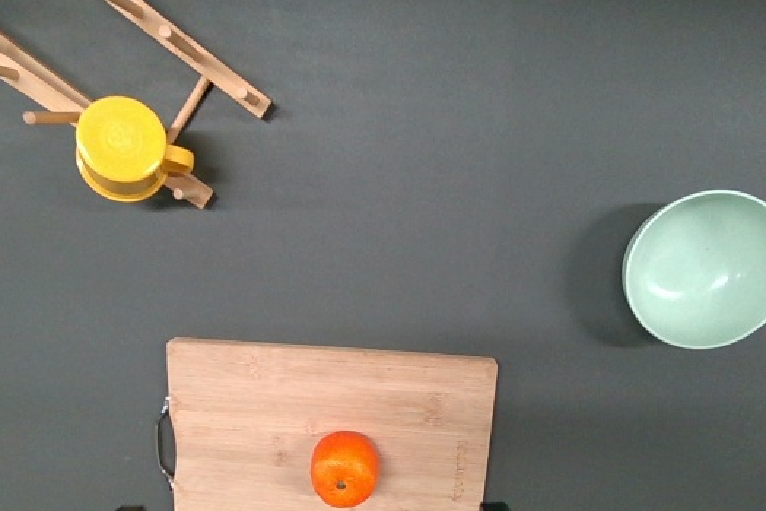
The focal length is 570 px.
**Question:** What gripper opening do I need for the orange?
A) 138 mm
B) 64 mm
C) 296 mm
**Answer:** B) 64 mm

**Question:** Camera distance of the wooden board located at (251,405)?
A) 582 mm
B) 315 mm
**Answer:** A) 582 mm

